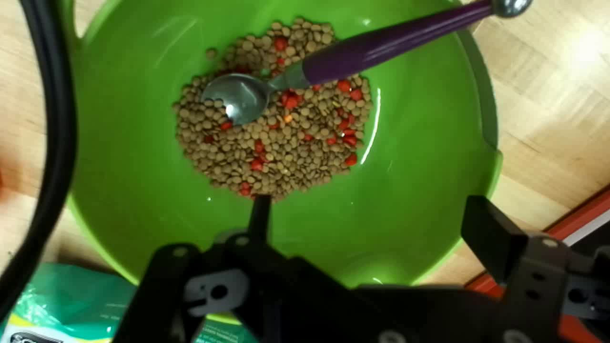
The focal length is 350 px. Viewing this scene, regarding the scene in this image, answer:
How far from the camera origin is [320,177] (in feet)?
0.78

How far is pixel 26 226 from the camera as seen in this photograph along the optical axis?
25.5 centimetres

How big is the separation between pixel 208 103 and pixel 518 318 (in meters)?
0.18

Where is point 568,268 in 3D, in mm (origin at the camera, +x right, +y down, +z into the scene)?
(78, 29, 105)

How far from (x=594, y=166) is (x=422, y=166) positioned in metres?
0.17

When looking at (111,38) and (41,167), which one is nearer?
(111,38)

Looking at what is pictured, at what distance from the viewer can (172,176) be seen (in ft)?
0.70

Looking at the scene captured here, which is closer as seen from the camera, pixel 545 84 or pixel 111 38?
pixel 111 38

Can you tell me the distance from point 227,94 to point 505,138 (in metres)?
0.20

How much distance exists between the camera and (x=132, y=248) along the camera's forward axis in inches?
6.94

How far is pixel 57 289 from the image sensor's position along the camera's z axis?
0.24 m

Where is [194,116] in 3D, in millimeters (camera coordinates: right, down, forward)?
(-66, -32, 207)

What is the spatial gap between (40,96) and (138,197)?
0.298ft

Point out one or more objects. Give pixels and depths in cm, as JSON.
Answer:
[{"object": "spoon", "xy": [366, 52], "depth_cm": 11.3}, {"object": "green packet", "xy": [72, 295], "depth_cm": 25.0}, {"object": "bowl we see brown lentils", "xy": [286, 142], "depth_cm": 22.3}]

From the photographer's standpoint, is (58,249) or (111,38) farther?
(58,249)

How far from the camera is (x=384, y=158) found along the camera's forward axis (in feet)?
0.74

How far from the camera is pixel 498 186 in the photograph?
0.27 meters

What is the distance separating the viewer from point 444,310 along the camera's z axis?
8.8 cm
